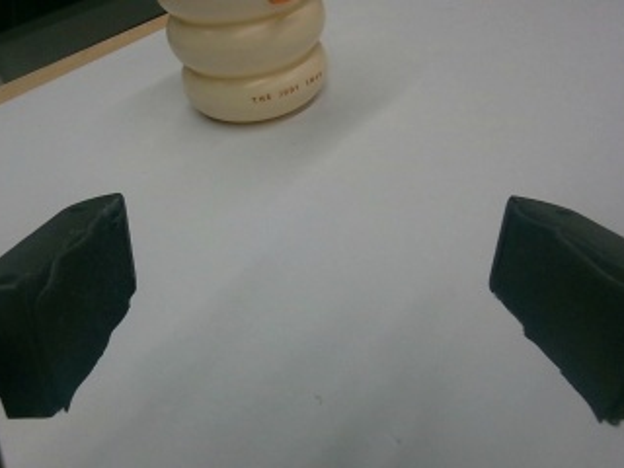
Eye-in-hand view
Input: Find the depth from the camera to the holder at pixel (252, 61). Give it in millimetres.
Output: 248mm
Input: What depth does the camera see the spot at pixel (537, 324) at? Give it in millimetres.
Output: 85mm
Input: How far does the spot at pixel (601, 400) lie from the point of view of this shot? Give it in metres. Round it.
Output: 0.07m
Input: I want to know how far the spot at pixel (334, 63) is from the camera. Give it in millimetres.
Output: 339mm
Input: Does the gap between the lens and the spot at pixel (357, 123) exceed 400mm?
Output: No
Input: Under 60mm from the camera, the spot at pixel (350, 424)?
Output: No
